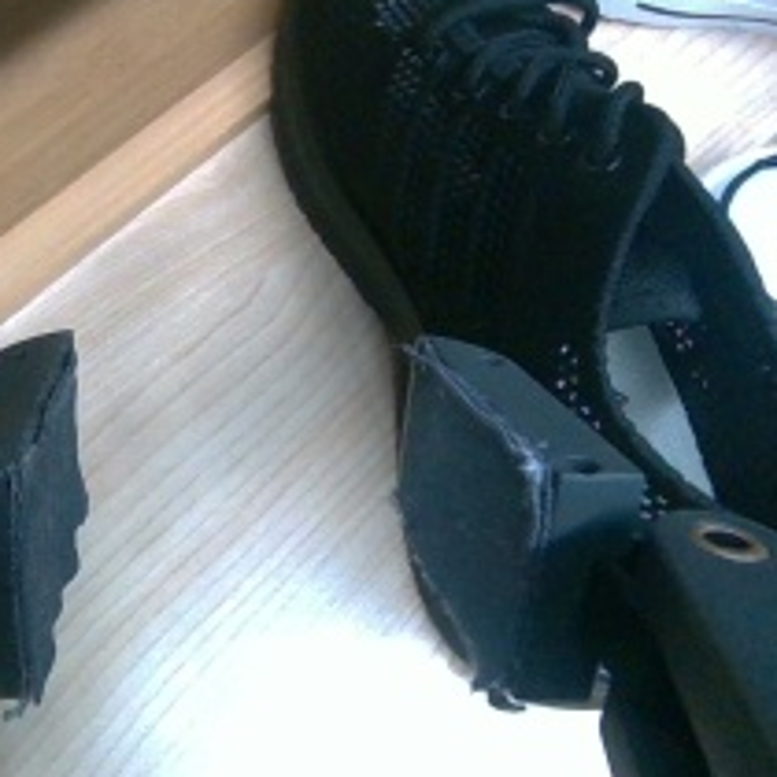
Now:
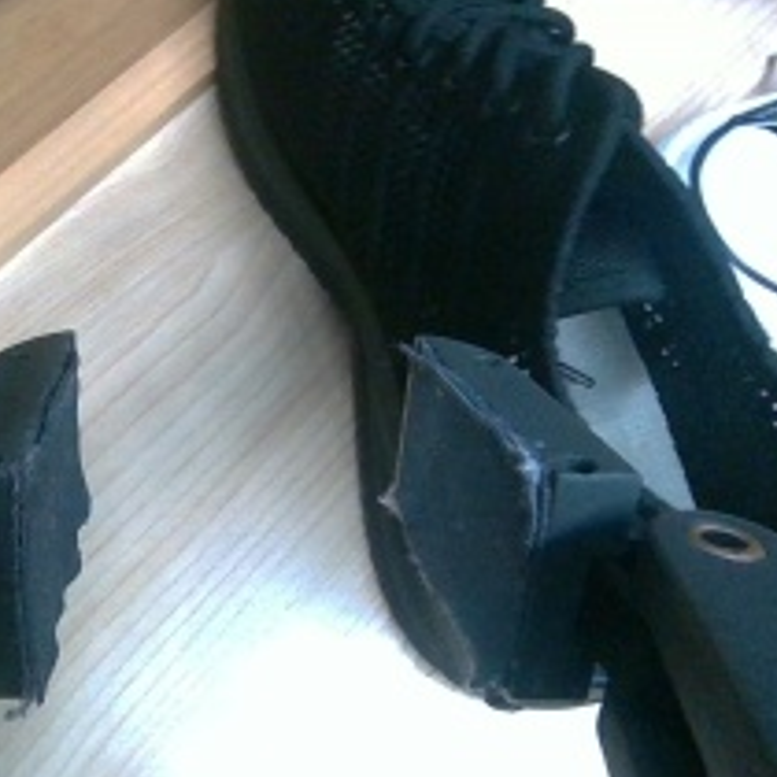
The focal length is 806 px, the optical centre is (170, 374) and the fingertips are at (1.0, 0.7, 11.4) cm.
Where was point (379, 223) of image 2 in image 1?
[432, 242]
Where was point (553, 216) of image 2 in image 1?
[603, 237]
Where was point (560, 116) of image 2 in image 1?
[612, 146]
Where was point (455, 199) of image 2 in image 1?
[508, 220]
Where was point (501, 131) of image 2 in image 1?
[554, 158]
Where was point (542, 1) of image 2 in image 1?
[586, 46]
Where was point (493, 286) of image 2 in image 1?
[544, 302]
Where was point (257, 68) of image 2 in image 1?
[314, 97]
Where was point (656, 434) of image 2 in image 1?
[685, 449]
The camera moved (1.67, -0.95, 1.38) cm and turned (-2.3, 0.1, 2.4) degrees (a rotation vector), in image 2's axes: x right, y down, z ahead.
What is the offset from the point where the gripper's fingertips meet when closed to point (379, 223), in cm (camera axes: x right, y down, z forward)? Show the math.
Match in image 1: (432, 242)
Lens distortion: small
With the camera's turn undone = (432, 242) rotated by (2.3, -0.1, -2.4) degrees = (426, 198)
Shift in x = 426 - 379 = 47 px
Pixels from centre = 426 - 170 = 256 px
Depth = (focal length · move right - pixels from centre · move ahead) / shift = (806 · 1.67 - 256 · 1.38) / 47 = (1346.02 - 353.28) / 47 = 992.74 / 47 = 21.1 cm
Right of the camera = (x - centre x) · depth / focal length = (379 - 170) · 21.1 / 806 = 5.5 cm
Down from the camera = (y - centre y) · depth / focal length = (223 - 374) · 21.1 / 806 = -4.0 cm
From the fingertips = (right, down, depth) - fingertips = (5.5, -4.0, 21.1) - (1.0, 0.7, 11.4) = (4.5, -4.7, 9.7) cm
Would closing now pinch that exact spot? no
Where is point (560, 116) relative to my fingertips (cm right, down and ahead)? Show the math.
Match in image 1: (612, 146)
Lens distortion: small
With the camera's turn undone = (612, 146) rotated by (2.3, -0.1, -2.4) degrees = (605, 92)
Shift in x = 605 - 560 = 45 px
Pixels from centre = 605 - 170 = 435 px
Depth = (focal length · move right - pixels from centre · move ahead) / shift = (806 · 1.67 - 435 · 1.38) / 45 = (1346.02 - 600.3) / 45 = 745.72 / 45 = 16.6 cm
Right of the camera = (x - centre x) · depth / focal length = (560 - 170) · 16.6 / 806 = 8.0 cm
Down from the camera = (y - centre y) · depth / focal length = (116 - 374) · 16.6 / 806 = -5.3 cm
From the fingertips = (right, down, depth) - fingertips = (8.0, -5.3, 16.6) - (1.0, 0.7, 11.4) = (7.0, -6.0, 5.2) cm
Would closing now pinch that exact spot? no
